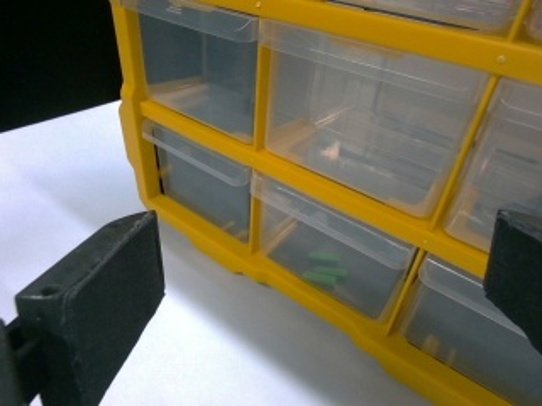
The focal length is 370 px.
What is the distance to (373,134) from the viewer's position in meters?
0.196

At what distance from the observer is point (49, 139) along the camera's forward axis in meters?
0.486

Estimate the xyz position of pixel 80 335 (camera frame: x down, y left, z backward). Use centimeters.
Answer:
(2.3, 3.3, -6.6)

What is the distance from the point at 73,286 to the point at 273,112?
0.601 feet

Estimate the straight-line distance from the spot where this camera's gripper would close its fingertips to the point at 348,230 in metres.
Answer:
0.113

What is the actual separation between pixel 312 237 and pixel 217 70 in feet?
0.427

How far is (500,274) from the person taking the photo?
8.8 centimetres

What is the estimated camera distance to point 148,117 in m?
0.304

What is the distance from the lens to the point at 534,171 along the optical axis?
0.153m

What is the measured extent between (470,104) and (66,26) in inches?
30.02

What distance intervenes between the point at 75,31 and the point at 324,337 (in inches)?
28.71

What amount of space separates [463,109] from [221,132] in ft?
0.534

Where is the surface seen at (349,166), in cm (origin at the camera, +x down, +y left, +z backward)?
(-2.1, -4.6, -21.4)

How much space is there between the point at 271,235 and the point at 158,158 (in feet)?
0.439

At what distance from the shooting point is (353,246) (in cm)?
21.8

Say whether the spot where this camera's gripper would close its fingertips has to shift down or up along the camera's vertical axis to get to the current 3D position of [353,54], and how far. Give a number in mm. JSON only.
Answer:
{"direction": "up", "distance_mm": 76}

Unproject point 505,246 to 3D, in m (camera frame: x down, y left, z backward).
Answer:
(0.011, -0.057, -0.086)

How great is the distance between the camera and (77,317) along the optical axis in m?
0.065

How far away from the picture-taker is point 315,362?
0.836 ft

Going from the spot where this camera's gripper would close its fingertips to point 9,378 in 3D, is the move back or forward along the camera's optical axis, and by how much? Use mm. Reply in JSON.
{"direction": "back", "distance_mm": 59}

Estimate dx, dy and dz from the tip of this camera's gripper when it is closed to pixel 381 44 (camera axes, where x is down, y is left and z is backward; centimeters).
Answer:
(-7.8, -3.5, -5.1)

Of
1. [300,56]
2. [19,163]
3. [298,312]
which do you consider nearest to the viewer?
[300,56]

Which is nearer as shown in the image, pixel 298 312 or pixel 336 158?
pixel 336 158

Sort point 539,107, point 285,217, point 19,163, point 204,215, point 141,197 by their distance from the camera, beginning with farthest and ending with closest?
point 19,163 → point 141,197 → point 204,215 → point 285,217 → point 539,107

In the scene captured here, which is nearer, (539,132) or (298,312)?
(539,132)

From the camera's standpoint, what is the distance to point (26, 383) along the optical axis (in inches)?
2.38

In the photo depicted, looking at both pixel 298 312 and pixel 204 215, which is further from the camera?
pixel 204 215
